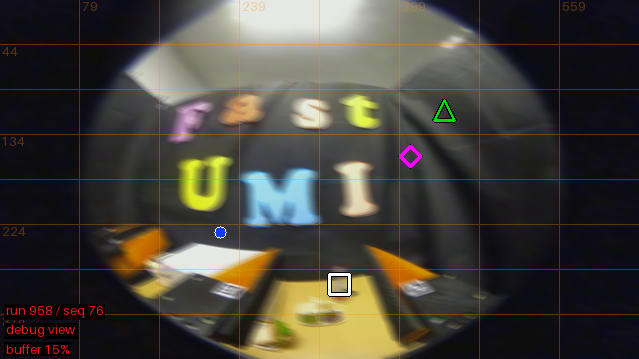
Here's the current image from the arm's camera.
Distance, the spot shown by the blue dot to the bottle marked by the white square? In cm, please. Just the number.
60.9
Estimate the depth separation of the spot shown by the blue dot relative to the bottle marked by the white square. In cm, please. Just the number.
19.1
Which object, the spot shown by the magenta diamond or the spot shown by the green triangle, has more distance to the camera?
spot shown by the magenta diamond
